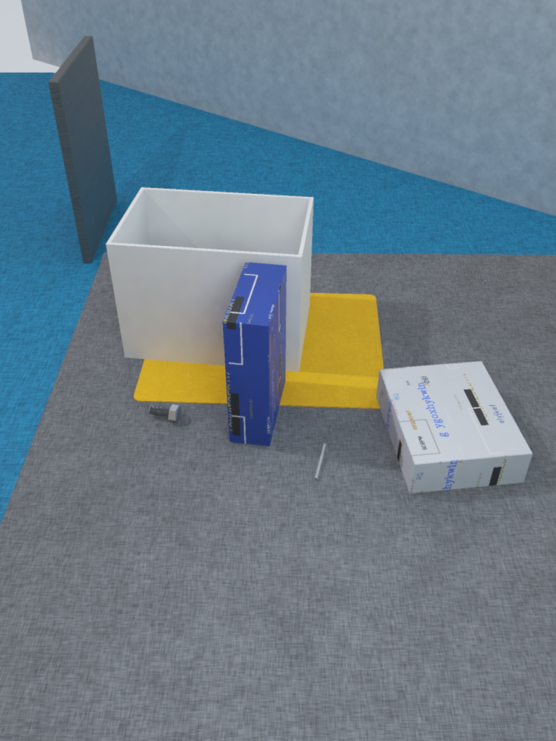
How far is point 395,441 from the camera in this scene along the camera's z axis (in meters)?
1.062

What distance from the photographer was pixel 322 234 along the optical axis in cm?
341.3

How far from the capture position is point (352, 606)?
87.2 centimetres

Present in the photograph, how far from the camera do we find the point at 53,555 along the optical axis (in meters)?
0.928

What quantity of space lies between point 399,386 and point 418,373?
47 millimetres

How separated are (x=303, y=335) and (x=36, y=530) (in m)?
0.547

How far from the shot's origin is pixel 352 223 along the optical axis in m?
3.497

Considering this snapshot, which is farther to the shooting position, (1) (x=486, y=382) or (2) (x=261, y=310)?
(1) (x=486, y=382)

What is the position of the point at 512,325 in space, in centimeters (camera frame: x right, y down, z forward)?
(42.7, -8.1, 132.0)

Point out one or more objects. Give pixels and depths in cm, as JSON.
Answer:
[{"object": "bolt", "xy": [166, 412], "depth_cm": 111.3}]

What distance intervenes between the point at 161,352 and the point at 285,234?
0.301 meters

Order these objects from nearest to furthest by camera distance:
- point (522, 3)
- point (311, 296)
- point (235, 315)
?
point (235, 315) → point (311, 296) → point (522, 3)

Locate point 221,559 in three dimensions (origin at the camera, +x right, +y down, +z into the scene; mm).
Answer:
(-72, 241, 923)

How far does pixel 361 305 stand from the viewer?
1.369 meters

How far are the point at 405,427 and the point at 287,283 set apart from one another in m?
0.283

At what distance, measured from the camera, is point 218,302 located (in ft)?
3.758

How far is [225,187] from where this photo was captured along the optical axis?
3811 millimetres
